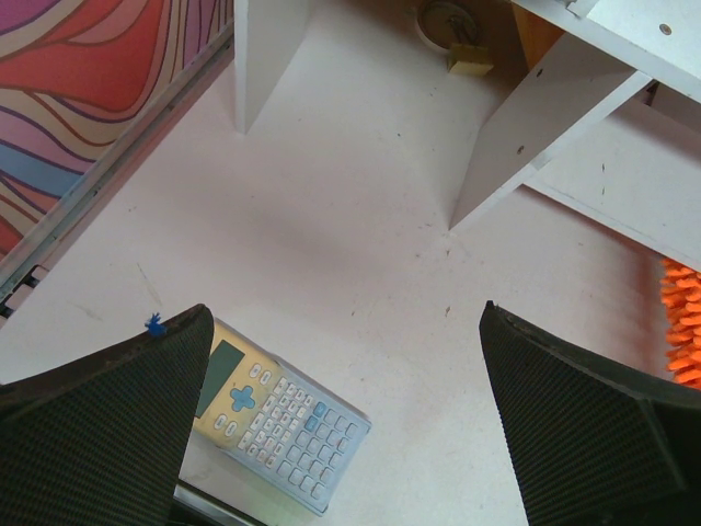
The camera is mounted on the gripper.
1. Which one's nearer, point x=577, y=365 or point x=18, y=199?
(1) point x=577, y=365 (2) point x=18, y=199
(1)
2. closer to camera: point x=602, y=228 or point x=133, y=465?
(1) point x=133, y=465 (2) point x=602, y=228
(1)
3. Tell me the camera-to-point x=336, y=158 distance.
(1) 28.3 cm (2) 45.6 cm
(2)
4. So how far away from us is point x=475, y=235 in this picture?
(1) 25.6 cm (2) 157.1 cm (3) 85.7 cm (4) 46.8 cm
(4)
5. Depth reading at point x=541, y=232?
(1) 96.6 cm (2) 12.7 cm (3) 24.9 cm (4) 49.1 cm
(4)
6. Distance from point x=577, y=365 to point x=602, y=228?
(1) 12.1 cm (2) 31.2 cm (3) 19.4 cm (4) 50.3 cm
(4)
